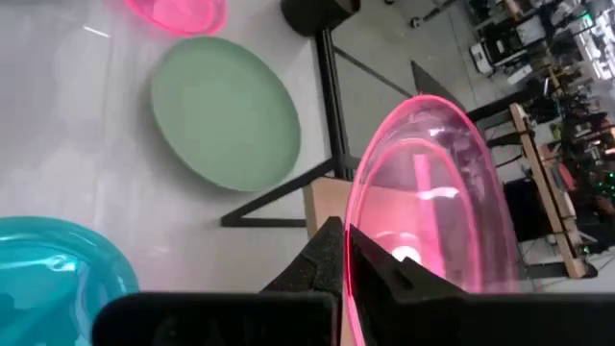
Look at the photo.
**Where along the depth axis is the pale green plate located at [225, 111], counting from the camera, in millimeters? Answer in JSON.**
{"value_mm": 392}

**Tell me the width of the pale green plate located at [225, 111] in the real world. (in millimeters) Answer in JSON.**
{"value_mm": 196}

